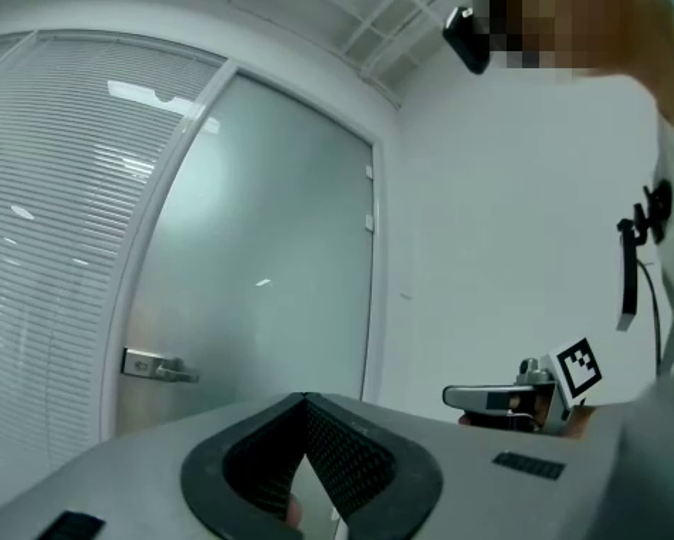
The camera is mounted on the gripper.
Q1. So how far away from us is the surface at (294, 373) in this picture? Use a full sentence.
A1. The camera is separated from the surface at (294, 373) by 656 mm.

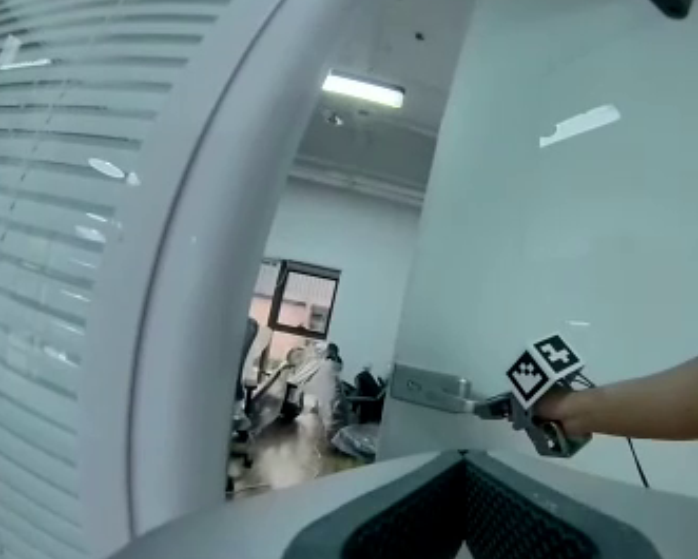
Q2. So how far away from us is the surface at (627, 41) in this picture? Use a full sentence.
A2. The camera is separated from the surface at (627, 41) by 477 mm.

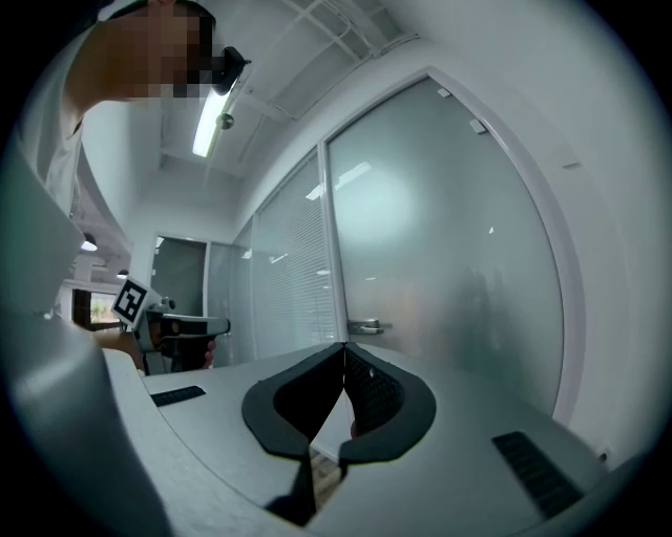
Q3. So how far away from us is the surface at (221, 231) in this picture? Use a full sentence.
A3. The camera is separated from the surface at (221, 231) by 2292 mm.

